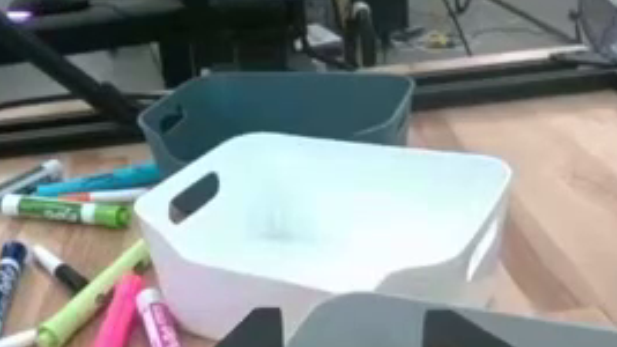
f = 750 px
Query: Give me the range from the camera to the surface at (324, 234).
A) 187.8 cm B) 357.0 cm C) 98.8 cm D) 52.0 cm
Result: D)
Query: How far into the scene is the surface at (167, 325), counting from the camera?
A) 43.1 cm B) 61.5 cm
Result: A)
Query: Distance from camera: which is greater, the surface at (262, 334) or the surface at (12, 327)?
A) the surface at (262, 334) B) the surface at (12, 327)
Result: B)
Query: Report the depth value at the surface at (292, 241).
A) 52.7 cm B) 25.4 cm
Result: A)
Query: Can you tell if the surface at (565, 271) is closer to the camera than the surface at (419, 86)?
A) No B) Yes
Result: B)
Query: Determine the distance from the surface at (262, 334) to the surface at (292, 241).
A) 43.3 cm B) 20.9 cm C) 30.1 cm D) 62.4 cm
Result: A)
